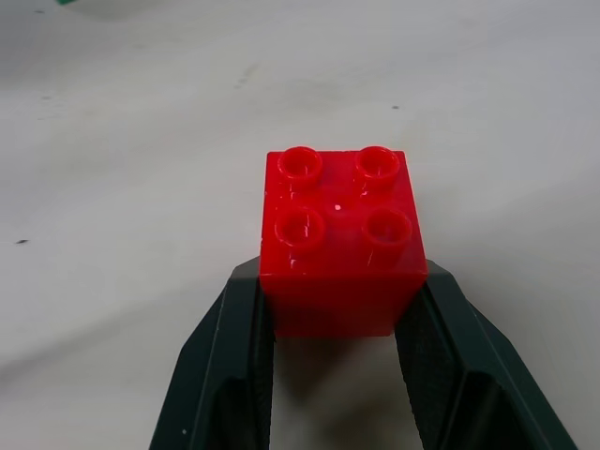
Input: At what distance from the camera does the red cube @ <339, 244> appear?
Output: 73 millimetres
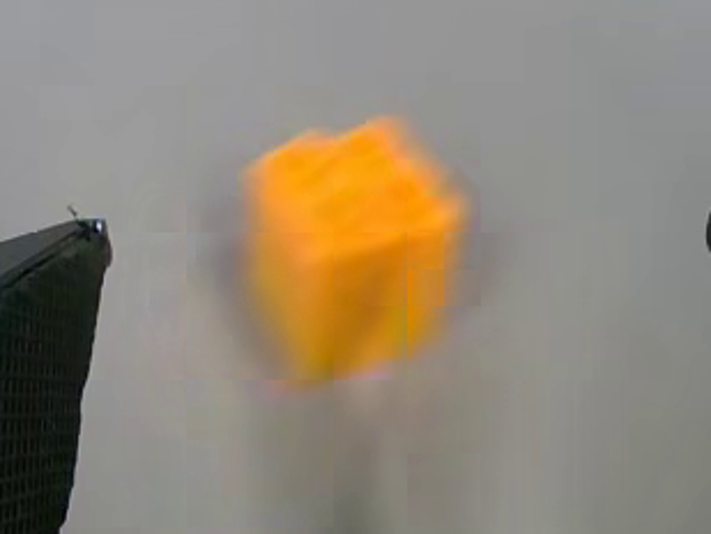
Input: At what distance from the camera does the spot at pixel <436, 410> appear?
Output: 198 millimetres
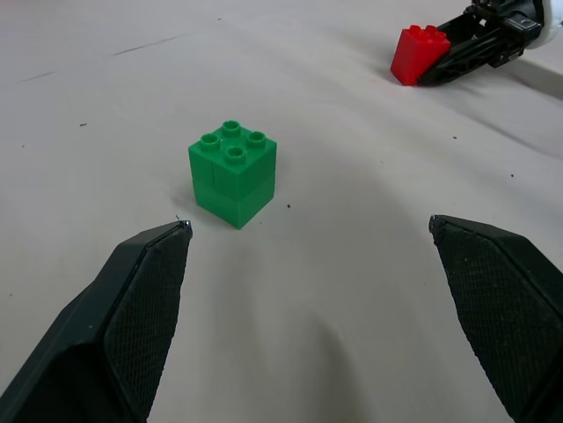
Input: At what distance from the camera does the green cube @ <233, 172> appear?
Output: 156 millimetres
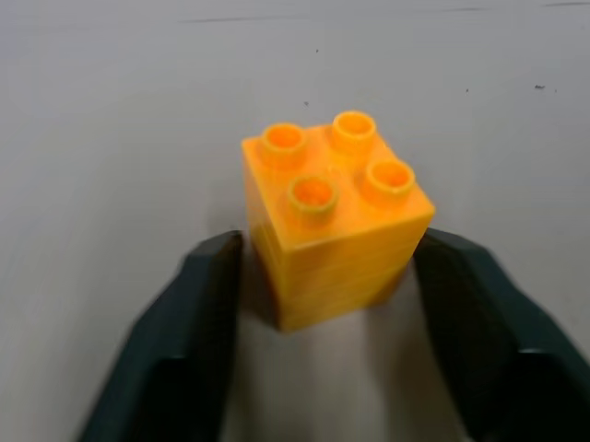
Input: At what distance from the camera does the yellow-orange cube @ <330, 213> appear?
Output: 68 millimetres
